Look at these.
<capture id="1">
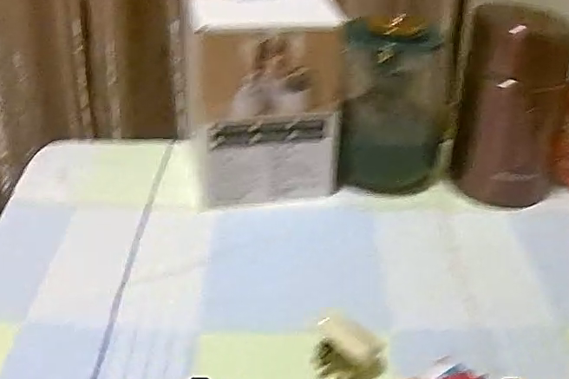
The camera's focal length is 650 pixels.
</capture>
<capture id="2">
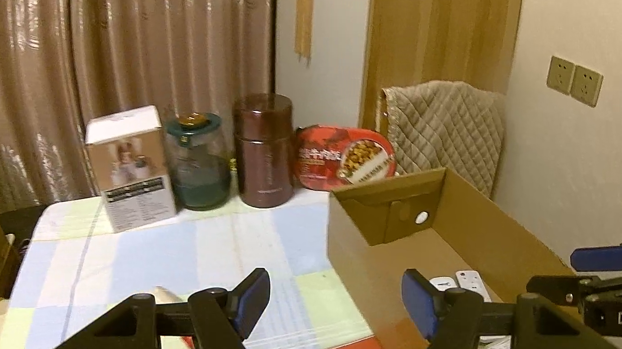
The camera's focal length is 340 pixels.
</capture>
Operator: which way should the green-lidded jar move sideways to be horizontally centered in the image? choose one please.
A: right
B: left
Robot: A
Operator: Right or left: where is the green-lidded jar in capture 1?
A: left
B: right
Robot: B
